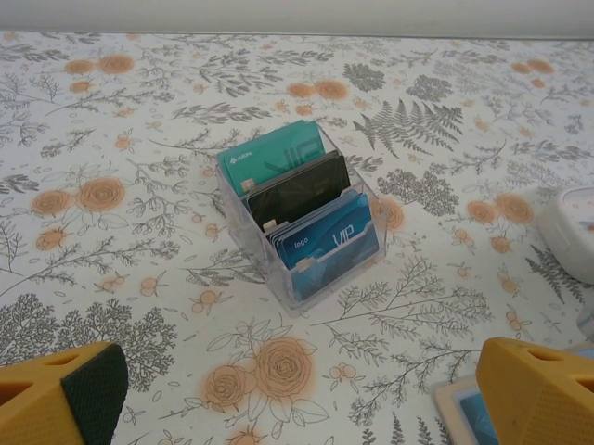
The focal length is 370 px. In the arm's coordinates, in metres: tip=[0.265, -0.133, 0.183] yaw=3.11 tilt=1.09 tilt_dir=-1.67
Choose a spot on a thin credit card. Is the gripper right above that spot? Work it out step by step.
Thin credit card: pixel (291, 195)
Going straight down, the gripper lands at: (266, 440)
Error right in the image ≈ 0.010 m
Error up in the image ≈ 0.158 m
Image right, in the arm's axes = (cos(yaw), sin(yaw)) = (cos(3.11), sin(3.11)) = (-1.000, 0.032)
Image up, in the arm's axes = (-sin(yaw), cos(yaw)) = (-0.032, -1.000)
Move = error right × image right + error up × image up = 0.010 × (-1.000, 0.032) + 0.158 × (-0.032, -1.000) = (-0.015, -0.158) m
Goal = tip + move = (0.265, -0.133) + (-0.015, -0.158) = (0.250, -0.291) m
Distance to move = √((-0.015)² + (-0.158)²) = 0.159 m
Lined up (within 0.02 m)? 0.159 ≥ 0.02, so no
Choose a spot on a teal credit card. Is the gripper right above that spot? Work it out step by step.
Teal credit card: pixel (256, 161)
Going straight down, the gripper lands at: (266, 440)
Error right in the image ≈ -0.019 m
Error up in the image ≈ 0.182 m
Image right, in the arm's axes = (cos(yaw), sin(yaw)) = (cos(3.11), sin(3.11)) = (-1.000, 0.032)
Image up, in the arm's axes = (-sin(yaw), cos(yaw)) = (-0.032, -1.000)
Move = error right × image right + error up × image up = -0.019 × (-1.000, 0.032) + 0.182 × (-0.032, -1.000) = (0.013, -0.183) m
Goal = tip + move = (0.265, -0.133) + (0.013, -0.183) = (0.278, -0.316) m
Distance to move = √(0.013² + (-0.183)²) = 0.183 m
Lined up (within 0.02 m)? 0.183 ≥ 0.02, so no
